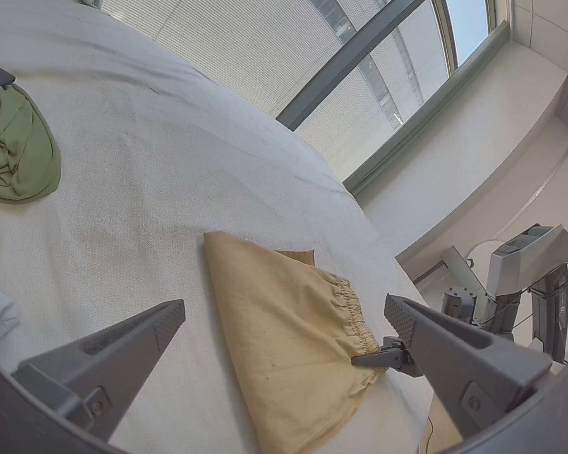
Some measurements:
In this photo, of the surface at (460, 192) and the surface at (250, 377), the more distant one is the surface at (460, 192).
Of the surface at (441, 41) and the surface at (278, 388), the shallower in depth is the surface at (278, 388).
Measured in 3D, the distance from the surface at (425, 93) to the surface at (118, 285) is 245 cm.
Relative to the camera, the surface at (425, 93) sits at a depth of 157 cm.
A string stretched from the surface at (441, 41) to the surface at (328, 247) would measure 217 cm.
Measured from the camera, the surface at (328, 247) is 53 cm away.
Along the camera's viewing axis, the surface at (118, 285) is 16 cm out.
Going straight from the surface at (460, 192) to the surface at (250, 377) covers 212 cm.
